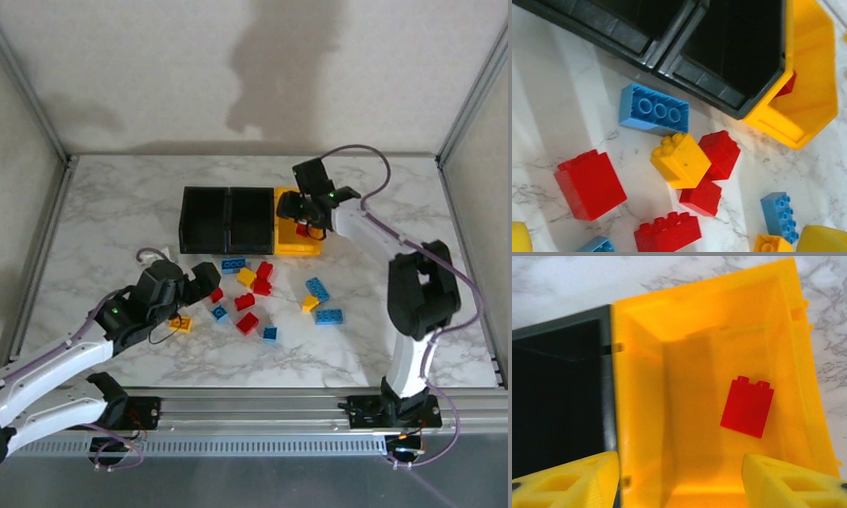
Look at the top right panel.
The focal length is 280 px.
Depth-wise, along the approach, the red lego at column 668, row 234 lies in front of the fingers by 9.3 cm.
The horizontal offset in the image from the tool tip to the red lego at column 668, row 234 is 0.4 cm right.
